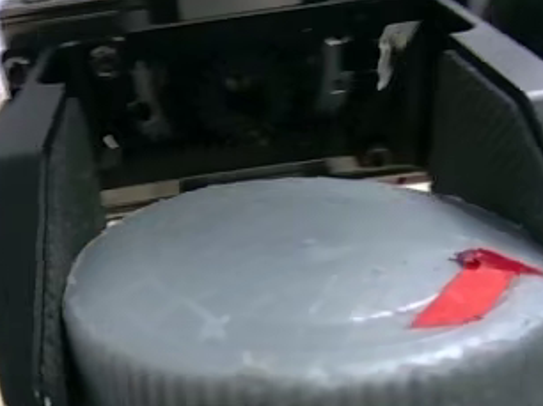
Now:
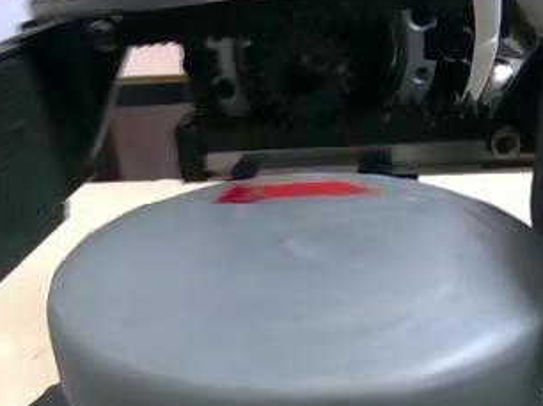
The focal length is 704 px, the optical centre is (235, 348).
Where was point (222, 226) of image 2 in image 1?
moved
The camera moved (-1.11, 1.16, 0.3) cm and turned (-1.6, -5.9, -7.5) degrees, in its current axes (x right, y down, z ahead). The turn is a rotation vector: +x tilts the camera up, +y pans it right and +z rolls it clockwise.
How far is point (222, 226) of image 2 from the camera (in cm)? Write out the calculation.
Same point in image 1: it moved, so can't triangulate
Depth ≈ 7.4 cm
